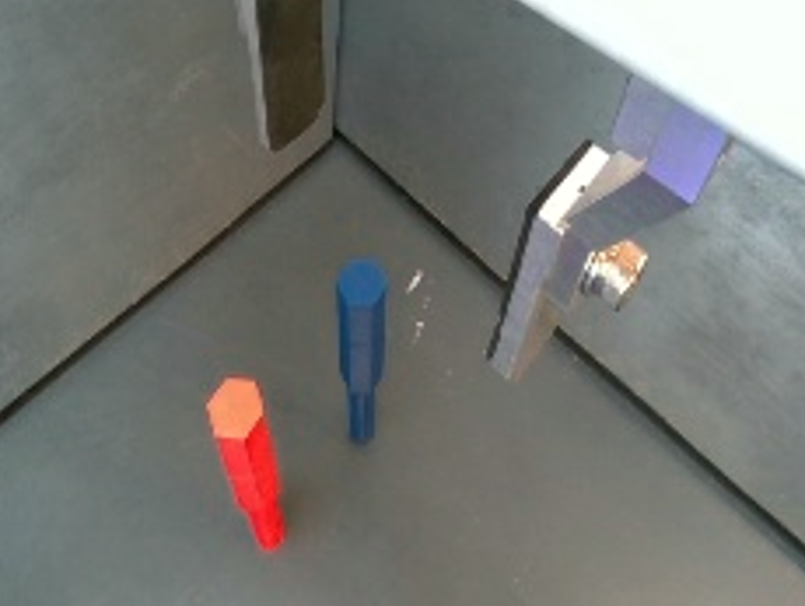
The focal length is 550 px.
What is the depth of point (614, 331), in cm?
33.5
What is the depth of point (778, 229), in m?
0.282
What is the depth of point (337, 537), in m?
0.296
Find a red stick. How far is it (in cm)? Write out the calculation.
Position in the image: (250, 460)
Edges: (224, 470), (275, 457)
Span in the image = √((275 − 224)² + (470 − 457)²) = 53 px
Physical span ≈ 2.2 cm
Depth = focal length × physical span ÷ span in the image = 550 × 2.2 ÷ 53 = 22.8 cm
